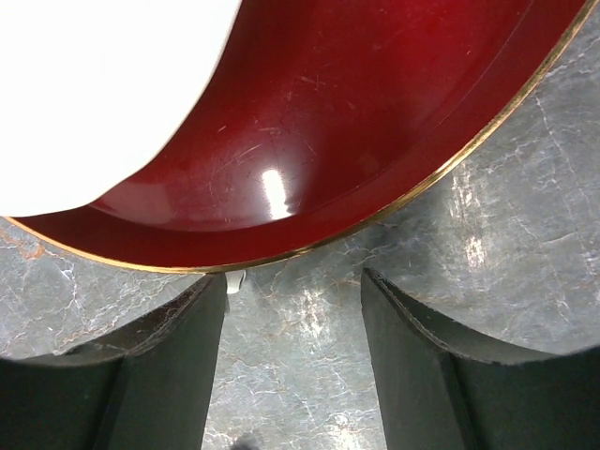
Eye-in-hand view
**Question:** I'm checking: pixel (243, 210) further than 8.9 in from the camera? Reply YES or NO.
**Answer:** NO.

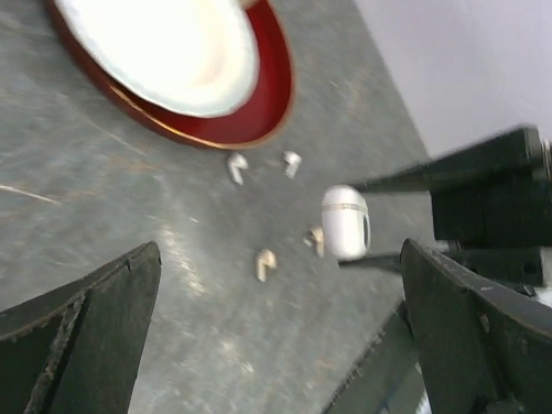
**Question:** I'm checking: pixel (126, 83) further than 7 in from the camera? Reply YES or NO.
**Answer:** YES.

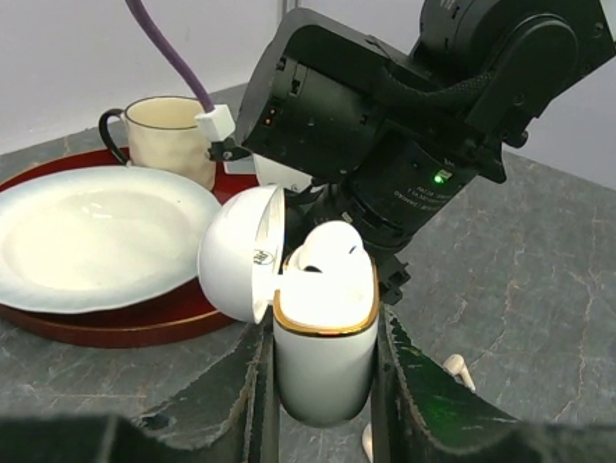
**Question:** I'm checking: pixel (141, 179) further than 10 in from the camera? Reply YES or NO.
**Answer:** YES.

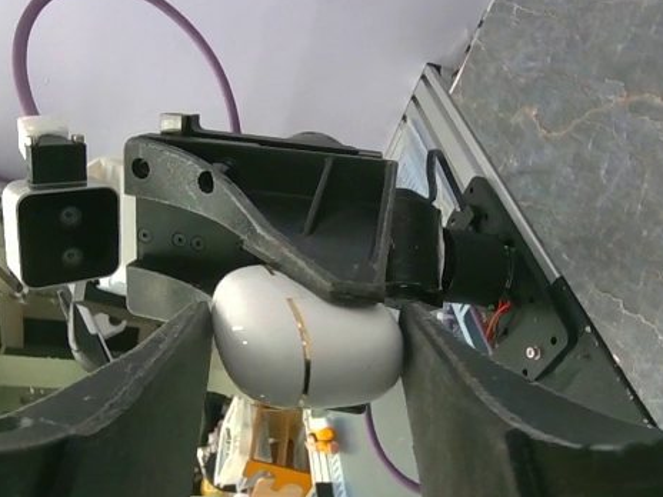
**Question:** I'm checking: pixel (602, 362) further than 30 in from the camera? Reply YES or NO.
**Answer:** NO.

